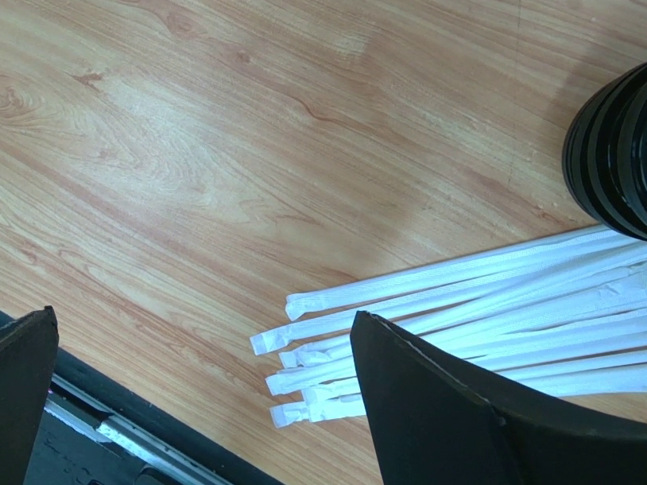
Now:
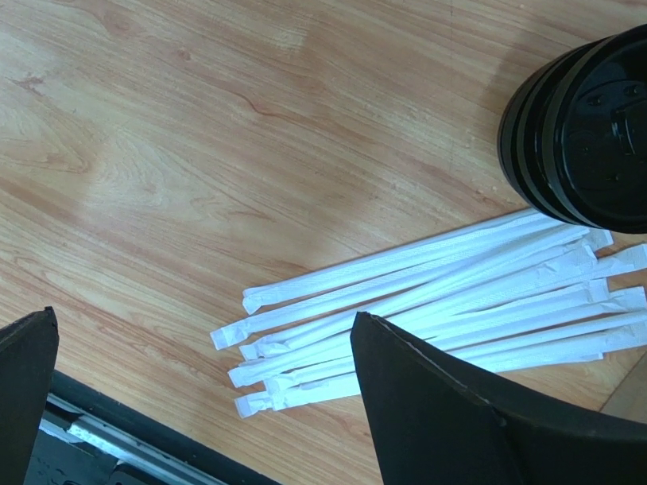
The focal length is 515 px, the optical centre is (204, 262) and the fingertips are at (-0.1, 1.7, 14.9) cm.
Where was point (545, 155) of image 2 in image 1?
[621, 166]
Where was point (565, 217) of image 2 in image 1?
[641, 233]
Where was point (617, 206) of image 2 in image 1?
out of view
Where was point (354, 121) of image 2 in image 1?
[411, 129]
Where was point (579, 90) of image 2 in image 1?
out of view
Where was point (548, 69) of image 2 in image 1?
[620, 82]
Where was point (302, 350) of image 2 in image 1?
[343, 360]
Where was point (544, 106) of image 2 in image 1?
[619, 116]
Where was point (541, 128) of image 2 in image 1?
[616, 139]
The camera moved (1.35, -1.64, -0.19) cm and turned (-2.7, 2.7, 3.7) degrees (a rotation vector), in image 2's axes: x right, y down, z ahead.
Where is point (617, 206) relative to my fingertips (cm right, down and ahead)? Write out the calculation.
Match in image 1: out of view, so can't triangulate
Depth by eye ≈ 23.7 cm
Right of the camera ≈ 19.3 cm
Down from the camera ≈ -2.6 cm
Offset = (right, down, depth) - fingertips = (19.3, -2.6, 23.7) - (-0.1, 1.7, 14.9) = (19.4, -4.3, 8.8) cm
Between the fingers? no
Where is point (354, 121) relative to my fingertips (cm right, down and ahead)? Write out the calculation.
Match in image 1: (411, 129)
Lens distortion: small
With the camera's turn undone = (411, 129) rotated by (2.7, -2.7, -3.7) degrees = (376, 93)
Disparity in y = 93 - 121 = -28 px
Pixels from centre = 93 - 262 = -169 px
Depth = (focal length × move down - pixels from centre × move ahead) / disparity = (515 × (-1.64) - (-169) × (-0.19)) / (-28) = (-844.6 - 32.11) / (-28) = -876.71 / (-28) = 31.3 cm
Right of the camera = (x - centre x) × depth / focal length = (354 - 204) × 31.3 / 515 = 9.1 cm
Down from the camera = (y - centre y) × depth / focal length = (121 - 262) × 31.3 / 515 = -8.6 cm
Offset = (right, down, depth) - fingertips = (9.1, -8.6, 31.3) - (-0.1, 1.7, 14.9) = (9.2, -10.3, 16.4) cm
Between the fingers? no
